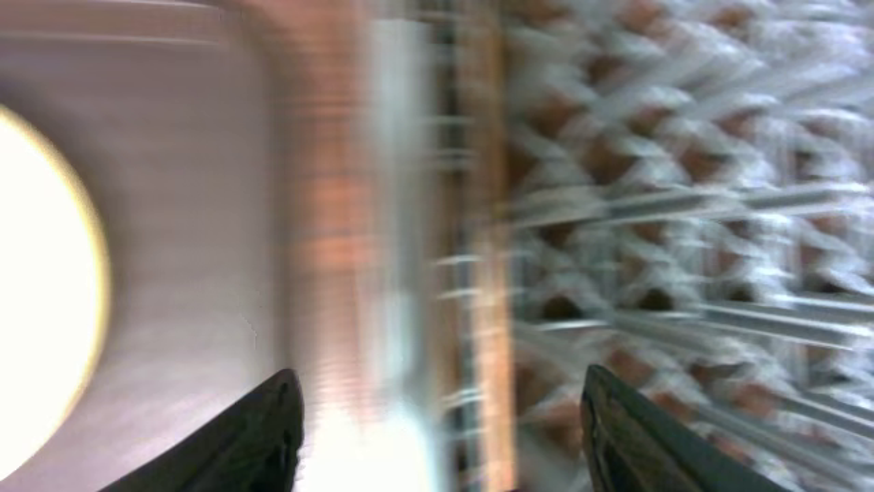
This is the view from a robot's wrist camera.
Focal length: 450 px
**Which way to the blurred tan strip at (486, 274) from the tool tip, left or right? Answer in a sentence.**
That's right.

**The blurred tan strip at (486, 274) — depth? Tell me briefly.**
0.222 m or so.

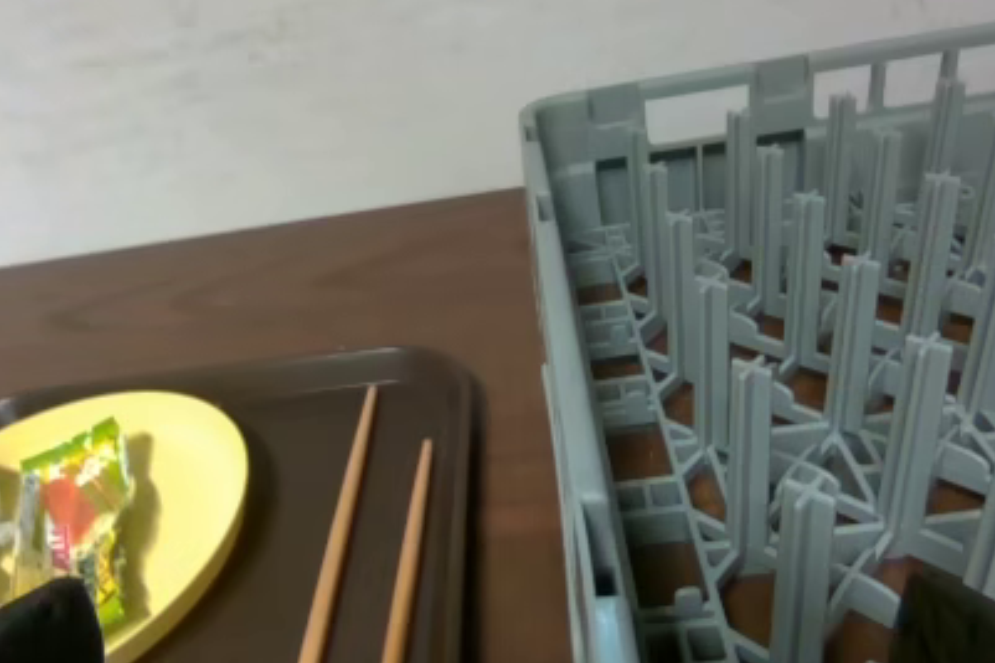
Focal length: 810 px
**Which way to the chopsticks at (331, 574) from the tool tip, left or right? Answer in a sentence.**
That's left.

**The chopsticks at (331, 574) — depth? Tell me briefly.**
0.314 m or so.

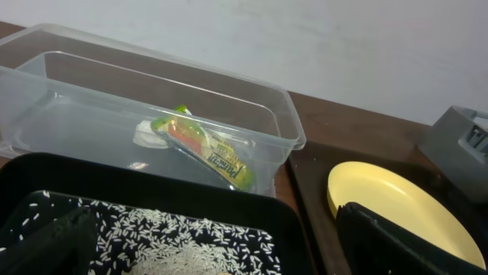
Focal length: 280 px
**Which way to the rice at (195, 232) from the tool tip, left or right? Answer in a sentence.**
That's left.

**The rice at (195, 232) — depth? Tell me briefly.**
0.271 m or so.

